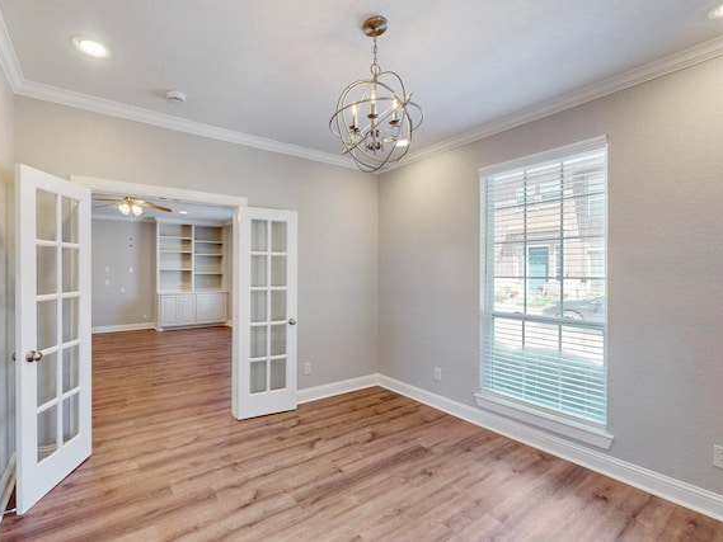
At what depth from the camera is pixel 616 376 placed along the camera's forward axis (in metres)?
2.47

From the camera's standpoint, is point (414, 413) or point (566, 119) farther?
point (414, 413)

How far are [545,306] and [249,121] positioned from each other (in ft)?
9.98

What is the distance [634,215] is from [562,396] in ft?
4.82

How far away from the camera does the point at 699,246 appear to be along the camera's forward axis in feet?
6.99

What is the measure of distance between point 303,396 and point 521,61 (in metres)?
3.63

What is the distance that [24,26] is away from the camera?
202cm

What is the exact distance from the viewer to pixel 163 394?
4.24m

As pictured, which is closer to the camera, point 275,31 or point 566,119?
point 275,31

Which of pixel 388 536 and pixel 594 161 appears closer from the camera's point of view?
pixel 388 536

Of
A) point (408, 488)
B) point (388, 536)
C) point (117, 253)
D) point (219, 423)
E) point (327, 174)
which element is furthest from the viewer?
point (117, 253)

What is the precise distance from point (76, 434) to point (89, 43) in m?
2.67

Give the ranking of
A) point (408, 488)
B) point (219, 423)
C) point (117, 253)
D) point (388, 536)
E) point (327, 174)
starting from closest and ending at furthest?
point (388, 536)
point (408, 488)
point (219, 423)
point (327, 174)
point (117, 253)

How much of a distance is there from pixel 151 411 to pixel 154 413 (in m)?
0.05

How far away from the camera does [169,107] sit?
2990 mm

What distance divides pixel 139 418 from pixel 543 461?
3673 mm

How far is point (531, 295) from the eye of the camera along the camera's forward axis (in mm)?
3009

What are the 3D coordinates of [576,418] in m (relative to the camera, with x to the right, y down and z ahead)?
(1.65, 1.13, 2.70)

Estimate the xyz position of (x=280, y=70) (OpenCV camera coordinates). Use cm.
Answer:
(-55, -135, 242)

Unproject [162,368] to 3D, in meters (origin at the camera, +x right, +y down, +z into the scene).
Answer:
(-2.91, 1.43, 5.29)

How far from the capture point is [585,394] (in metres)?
2.66

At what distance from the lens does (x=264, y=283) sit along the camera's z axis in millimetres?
3700

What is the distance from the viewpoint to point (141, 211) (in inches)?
260
